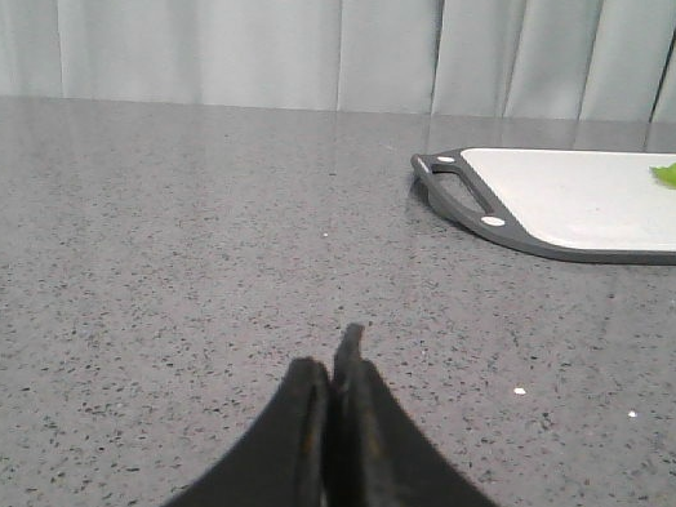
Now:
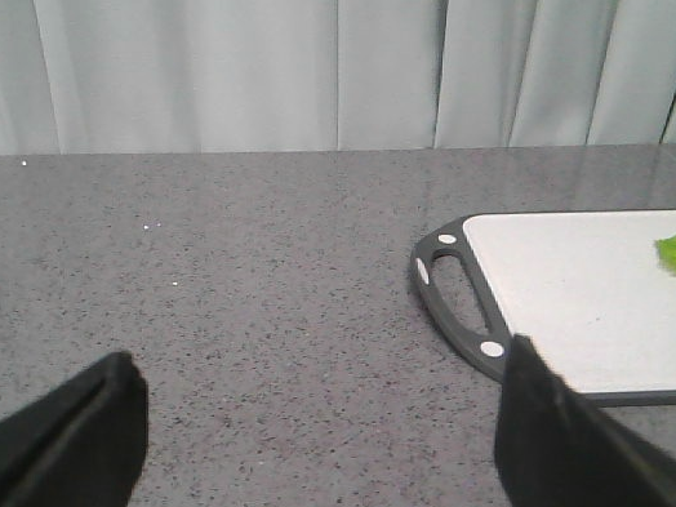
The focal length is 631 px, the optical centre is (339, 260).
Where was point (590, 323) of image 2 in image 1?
[590, 211]
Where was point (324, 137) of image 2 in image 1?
[324, 98]
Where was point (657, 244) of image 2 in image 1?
[653, 170]
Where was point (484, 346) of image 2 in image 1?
[485, 219]
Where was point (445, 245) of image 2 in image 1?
[445, 163]
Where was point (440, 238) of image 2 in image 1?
[439, 158]
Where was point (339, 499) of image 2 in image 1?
[341, 307]
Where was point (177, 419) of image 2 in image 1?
[173, 254]
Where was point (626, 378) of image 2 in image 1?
[629, 243]
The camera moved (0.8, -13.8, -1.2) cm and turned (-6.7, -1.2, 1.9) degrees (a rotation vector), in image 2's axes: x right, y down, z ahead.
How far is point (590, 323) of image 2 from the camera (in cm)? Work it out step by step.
Match in image 1: (590, 211)
Lens distortion: small
Corrected for the turn = (590, 211) rotated by (6.7, 1.2, -1.9) degrees = (607, 126)
Disparity in y = 126 - 323 = -197 px
Pixels from centre = 126 - 260 = -134 px
Depth = (focal length * move down - pixels from centre * move ahead) / disparity = (631 * (-13.8) - (-134) * (-1.2)) / (-197) = (-8707.8 - 160.8) / (-197) = -8868.6 / (-197) = 45.0 cm
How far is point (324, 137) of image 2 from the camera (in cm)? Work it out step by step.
Match in image 1: (324, 98)
Lens distortion: small
Corrected for the turn = (324, 98) rotated by (6.7, 1.2, -1.9) degrees = (330, 17)
Disparity in y = 17 - 137 = -120 px
Pixels from centre = 17 - 260 = -243 px
Depth = (focal length * move down - pixels from centre * move ahead) / disparity = (631 * (-13.8) - (-243) * (-1.2)) / (-120) = (-8707.8 - 291.6) / (-120) = -8999.4 / (-120) = 75.0 cm
